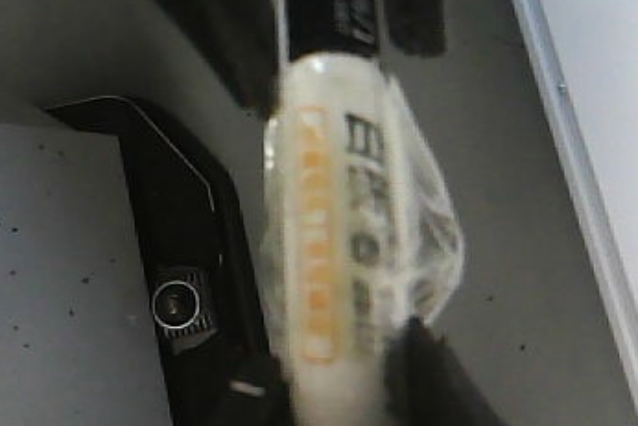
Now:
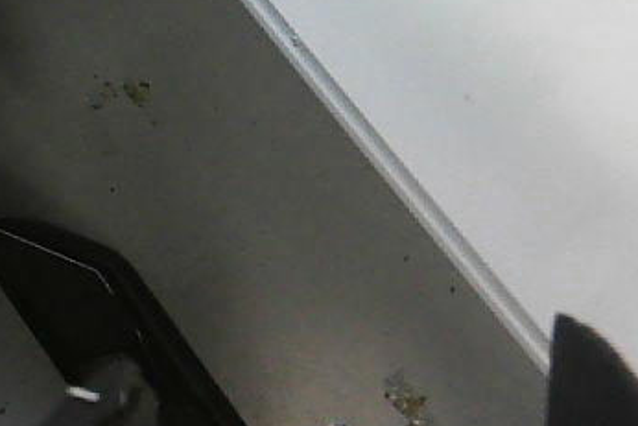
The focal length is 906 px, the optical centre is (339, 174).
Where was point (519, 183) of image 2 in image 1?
out of view
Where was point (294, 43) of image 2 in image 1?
[554, 87]
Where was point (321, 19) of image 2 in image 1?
[598, 79]
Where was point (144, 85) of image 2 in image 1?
hidden
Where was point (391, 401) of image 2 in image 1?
hidden
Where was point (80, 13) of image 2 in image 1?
out of view
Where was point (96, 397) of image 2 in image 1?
on the gripper
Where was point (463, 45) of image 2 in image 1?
out of view
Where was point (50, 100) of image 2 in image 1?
hidden
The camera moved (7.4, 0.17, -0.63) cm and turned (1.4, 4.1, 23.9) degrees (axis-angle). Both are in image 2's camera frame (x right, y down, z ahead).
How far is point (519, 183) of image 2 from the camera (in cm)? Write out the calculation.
In image 1: out of view, so can't triangulate
Depth ≈ 39.2 cm
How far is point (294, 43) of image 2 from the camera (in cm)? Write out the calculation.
In image 1: (554, 87)
Lens distortion: small
With the camera's turn undone = (554, 87) rotated by (-1.4, -4.1, -23.9) degrees = (440, 44)
Disparity in x = 440 − 294 = 146 px
Pixels from centre = 440 − 339 = 101 px
Depth = (focal length × move right − pixels from centre × move ahead) ÷ disparity = (906 × 7.4 − 101 × (-0.63)) ÷ 146 = (6704.4 − (-63.63)) ÷ 146 = 6768.03 ÷ 146 = 46.4 cm
